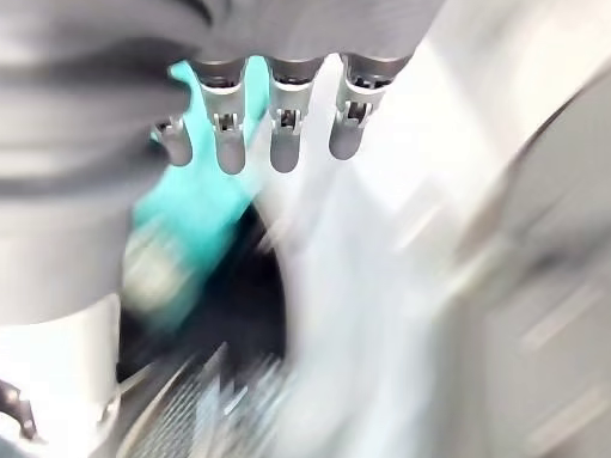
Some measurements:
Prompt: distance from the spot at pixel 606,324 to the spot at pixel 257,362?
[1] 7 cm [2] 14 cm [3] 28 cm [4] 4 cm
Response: [2] 14 cm

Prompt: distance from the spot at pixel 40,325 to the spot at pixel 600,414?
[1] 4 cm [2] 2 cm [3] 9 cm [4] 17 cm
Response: [4] 17 cm

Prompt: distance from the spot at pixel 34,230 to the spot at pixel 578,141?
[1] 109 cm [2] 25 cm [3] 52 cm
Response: [2] 25 cm

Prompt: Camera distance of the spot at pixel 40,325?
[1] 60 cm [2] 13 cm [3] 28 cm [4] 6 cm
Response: [4] 6 cm

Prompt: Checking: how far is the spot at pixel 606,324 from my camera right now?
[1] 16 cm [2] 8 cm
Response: [1] 16 cm

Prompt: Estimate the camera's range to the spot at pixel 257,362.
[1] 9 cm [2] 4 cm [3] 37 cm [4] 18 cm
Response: [4] 18 cm

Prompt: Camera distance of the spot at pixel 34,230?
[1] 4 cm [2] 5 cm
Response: [2] 5 cm

